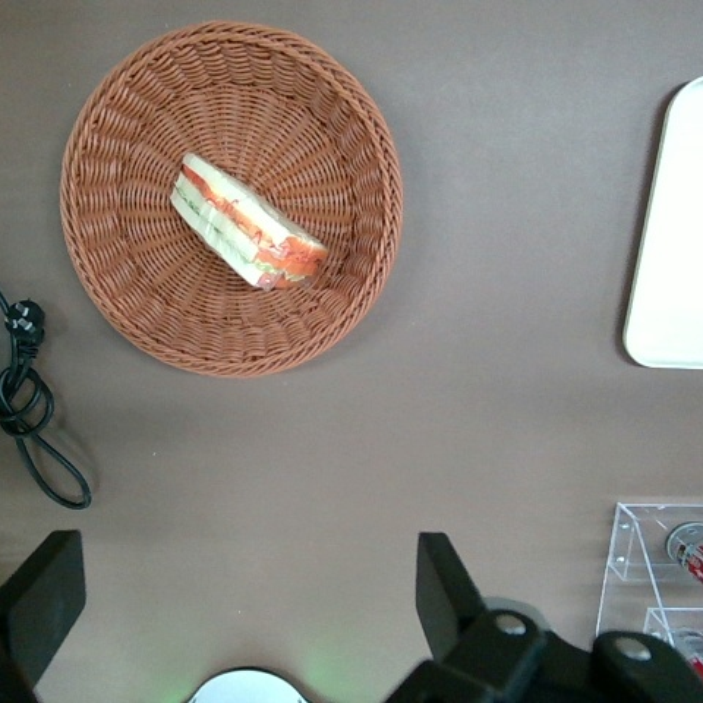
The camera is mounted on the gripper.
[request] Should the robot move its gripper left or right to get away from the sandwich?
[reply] Right.
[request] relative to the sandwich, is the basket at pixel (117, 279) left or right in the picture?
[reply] Left.
